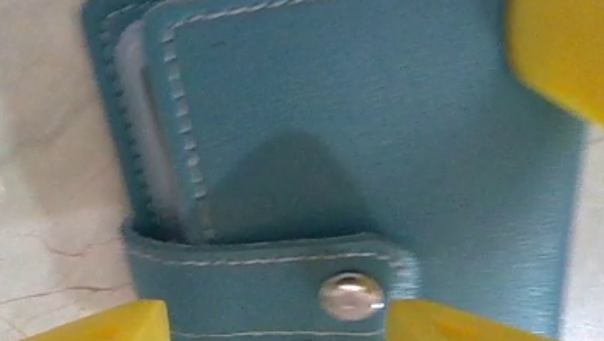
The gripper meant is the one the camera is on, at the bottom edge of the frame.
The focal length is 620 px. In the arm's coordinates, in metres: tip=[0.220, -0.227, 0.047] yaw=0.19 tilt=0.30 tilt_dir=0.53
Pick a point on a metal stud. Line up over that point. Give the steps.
Metal stud: at (352, 296)
Where the gripper would land: (259, 291)
Offset right in the image ≈ 0.013 m
Offset up in the image ≈ 0.000 m
Image right, in the arm's axes = (cos(yaw), sin(yaw)) = (cos(0.19), sin(0.19)) = (0.982, 0.189)
Image up, in the arm's axes = (-sin(yaw), cos(yaw)) = (-0.189, 0.982)
Move = offset right × image right + offset up × image up = 0.013 × (0.982, 0.189) + 0.000 × (-0.189, 0.982) = (0.013, 0.002) m
Goal = tip + move = (0.220, -0.227) + (0.013, 0.002) = (0.233, -0.225) m
Length of the move = √(0.013² + 0.002²) = 0.013 m
Lined up to begin with (within 0.02 m)? 0.013 < 0.02, so yes
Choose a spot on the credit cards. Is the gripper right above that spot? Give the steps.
Credit cards: at (141, 132)
Where the gripper would land: (259, 291)
Offset right in the image ≈ -0.016 m
Offset up in the image ≈ 0.026 m
Image right, in the arm's axes = (cos(yaw), sin(yaw)) = (cos(0.19), sin(0.19)) = (0.982, 0.189)
Image up, in the arm's axes = (-sin(yaw), cos(yaw)) = (-0.189, 0.982)
Move = offset right × image right + offset up × image up = -0.016 × (0.982, 0.189) + 0.026 × (-0.189, 0.982) = (-0.021, 0.023) m
Goal = tip + move = (0.220, -0.227) + (-0.021, 0.023) = (0.199, -0.204) m
Length of the move = √((-0.021)² + 0.023²) = 0.031 m
Lined up (within 0.02 m)? 0.031 ≥ 0.02, so no
